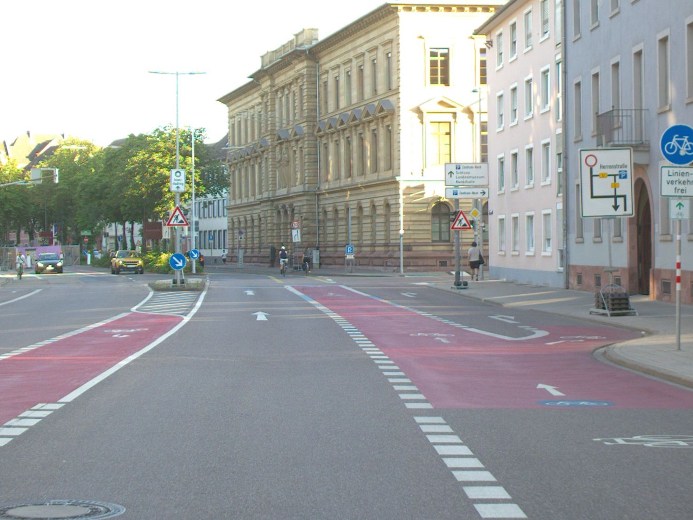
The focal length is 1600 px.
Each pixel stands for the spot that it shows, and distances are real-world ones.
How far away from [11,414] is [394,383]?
16.5ft

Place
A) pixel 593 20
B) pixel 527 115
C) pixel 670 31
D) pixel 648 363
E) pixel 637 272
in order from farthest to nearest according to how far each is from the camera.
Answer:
pixel 527 115 → pixel 593 20 → pixel 637 272 → pixel 670 31 → pixel 648 363

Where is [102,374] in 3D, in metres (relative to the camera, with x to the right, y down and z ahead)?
(-2.90, 1.35, 19.05)

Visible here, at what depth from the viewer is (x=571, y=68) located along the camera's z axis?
58137 mm

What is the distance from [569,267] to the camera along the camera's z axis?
192 feet

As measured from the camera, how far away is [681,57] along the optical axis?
141ft

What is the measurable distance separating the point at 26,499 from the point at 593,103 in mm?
46648

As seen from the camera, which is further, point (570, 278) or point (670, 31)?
point (570, 278)

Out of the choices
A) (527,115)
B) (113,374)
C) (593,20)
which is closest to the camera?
(113,374)

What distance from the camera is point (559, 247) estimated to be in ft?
199

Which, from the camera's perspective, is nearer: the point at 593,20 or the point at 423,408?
the point at 423,408

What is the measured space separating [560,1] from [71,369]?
42998 millimetres

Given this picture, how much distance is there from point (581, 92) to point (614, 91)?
13.9 feet

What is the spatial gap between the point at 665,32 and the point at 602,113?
864cm

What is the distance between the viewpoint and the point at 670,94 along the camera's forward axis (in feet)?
143

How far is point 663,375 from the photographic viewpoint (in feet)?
64.5

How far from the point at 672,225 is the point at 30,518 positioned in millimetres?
36255

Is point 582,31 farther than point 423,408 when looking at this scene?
Yes

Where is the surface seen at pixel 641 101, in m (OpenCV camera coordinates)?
(8.61, -4.59, 46.84)

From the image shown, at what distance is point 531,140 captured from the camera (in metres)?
65.7

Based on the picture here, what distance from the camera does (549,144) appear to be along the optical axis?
61.9 m

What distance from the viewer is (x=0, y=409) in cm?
1513

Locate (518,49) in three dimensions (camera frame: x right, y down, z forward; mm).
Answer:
(7317, -8880, 68390)
